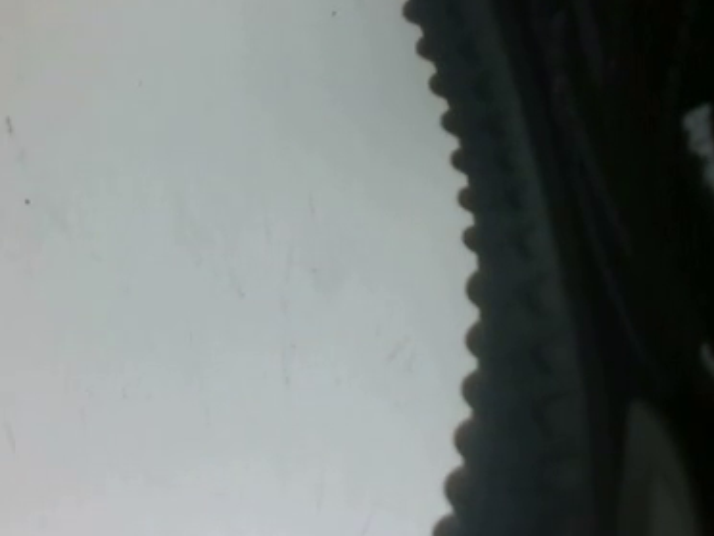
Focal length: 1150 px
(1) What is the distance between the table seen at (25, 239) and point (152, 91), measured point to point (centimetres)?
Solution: About 5.4 cm apart.
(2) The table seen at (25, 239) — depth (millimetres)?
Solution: I'd say 305 mm.
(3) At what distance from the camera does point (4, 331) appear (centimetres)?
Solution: 30.4 cm, roughly.
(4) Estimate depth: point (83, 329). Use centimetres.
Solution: The depth is 31.5 cm.
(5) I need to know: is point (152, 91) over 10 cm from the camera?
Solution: Yes
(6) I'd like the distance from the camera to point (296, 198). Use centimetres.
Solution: Somewhere near 34.2 cm.
